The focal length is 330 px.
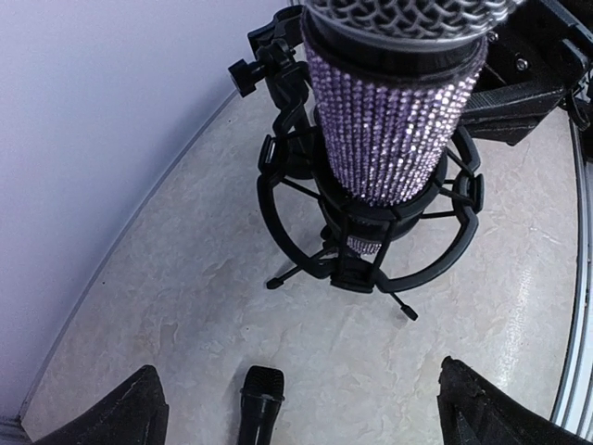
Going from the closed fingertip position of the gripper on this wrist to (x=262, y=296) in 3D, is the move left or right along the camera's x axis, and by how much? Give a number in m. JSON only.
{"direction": "left", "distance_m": 0.047}

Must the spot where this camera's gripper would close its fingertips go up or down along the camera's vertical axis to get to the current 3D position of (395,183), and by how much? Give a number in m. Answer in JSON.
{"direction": "up", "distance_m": 0.062}

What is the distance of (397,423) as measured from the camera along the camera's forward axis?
30.9 cm

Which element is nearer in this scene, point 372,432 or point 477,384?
point 477,384

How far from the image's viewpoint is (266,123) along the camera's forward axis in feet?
1.991

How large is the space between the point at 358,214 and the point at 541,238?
0.434 meters

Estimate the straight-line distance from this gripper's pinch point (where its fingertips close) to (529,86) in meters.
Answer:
0.157

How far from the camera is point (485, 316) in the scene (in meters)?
0.350

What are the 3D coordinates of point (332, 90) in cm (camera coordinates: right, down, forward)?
(0.7, -2.8, 6.5)

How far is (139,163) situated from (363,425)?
1.795ft

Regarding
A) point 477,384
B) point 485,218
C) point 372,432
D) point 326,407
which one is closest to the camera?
point 477,384

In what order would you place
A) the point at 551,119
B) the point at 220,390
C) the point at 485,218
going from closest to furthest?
the point at 220,390, the point at 485,218, the point at 551,119

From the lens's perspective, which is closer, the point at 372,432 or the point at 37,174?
the point at 372,432

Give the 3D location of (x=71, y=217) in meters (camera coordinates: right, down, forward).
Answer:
(-0.368, -0.009, 0.447)

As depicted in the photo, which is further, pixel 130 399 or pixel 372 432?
pixel 372 432

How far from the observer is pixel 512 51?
0.118 metres

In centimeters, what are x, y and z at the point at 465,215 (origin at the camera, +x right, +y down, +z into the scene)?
(7.0, -0.3, 12.5)

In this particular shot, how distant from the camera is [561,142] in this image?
18.15 inches

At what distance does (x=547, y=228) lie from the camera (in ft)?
1.271

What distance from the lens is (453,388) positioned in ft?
0.273

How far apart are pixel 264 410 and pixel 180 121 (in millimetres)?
535

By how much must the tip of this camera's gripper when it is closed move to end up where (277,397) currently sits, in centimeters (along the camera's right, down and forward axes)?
(-2.3, 13.6, 22.4)

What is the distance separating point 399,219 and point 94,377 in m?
0.509

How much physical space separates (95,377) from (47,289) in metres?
0.170

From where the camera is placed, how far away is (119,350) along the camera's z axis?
0.414 metres

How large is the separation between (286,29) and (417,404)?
0.459 m

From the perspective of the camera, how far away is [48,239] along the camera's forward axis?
0.415 metres
